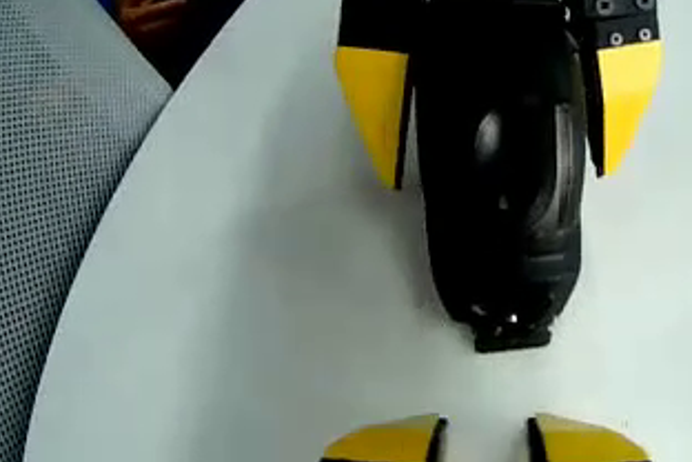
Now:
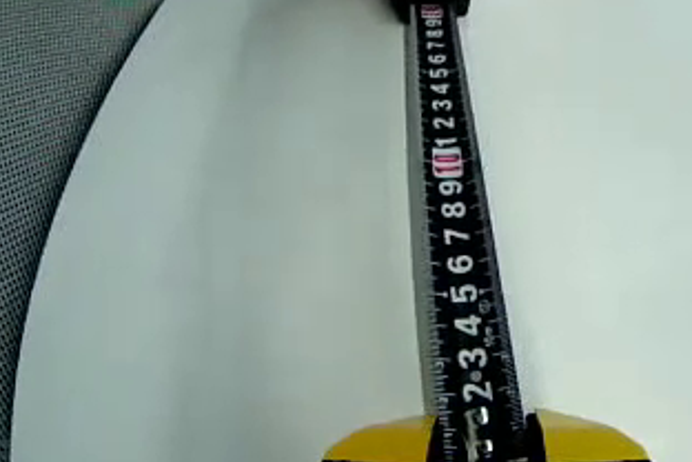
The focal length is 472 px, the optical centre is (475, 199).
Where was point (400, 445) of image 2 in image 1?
on the gripper
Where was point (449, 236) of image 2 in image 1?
out of view
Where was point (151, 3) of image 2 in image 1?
[120, 160]
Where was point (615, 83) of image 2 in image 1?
out of view
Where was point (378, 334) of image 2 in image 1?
out of view
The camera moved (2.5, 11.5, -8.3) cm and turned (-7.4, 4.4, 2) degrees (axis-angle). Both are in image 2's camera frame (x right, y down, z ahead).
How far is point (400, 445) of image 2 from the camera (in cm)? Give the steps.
Match in image 1: it moves with the camera, so can't triangulate
Depth by eye ≈ 8.7 cm
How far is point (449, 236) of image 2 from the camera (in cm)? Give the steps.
Match in image 1: out of view, so can't triangulate
Depth by eye ≈ 14.4 cm
